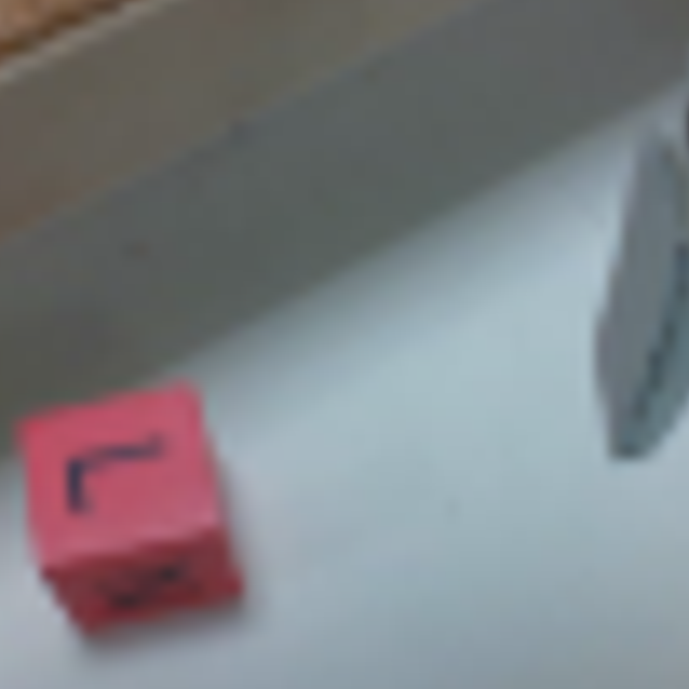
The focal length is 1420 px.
The direct distance between the pink block at (141, 506) and the surface at (425, 371) works out to 7.9 cm.
Of the surface at (506, 303) and the pink block at (141, 506), the camera is closer to the pink block at (141, 506).
The vector from the surface at (87, 655) to the surface at (249, 249) has a length of 10.3 cm.
The camera sees the surface at (425, 371) at a depth of 31.3 cm.
The camera is separated from the surface at (303, 520) by 29.6 cm.
Comparing the surface at (182, 114) with the surface at (479, 33), the object at greater depth is the surface at (479, 33).
